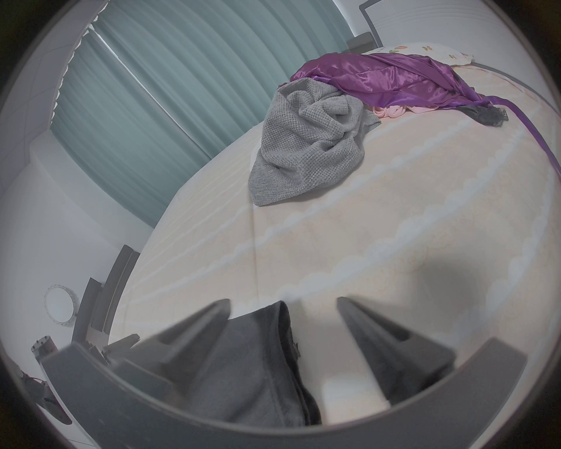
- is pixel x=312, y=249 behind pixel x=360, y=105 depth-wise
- No.
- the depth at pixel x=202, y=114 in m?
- 1.056 m.
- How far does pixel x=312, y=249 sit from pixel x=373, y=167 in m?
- 0.119 m.
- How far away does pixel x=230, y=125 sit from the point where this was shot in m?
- 1.173 m.
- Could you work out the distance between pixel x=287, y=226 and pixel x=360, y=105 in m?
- 0.213 m.
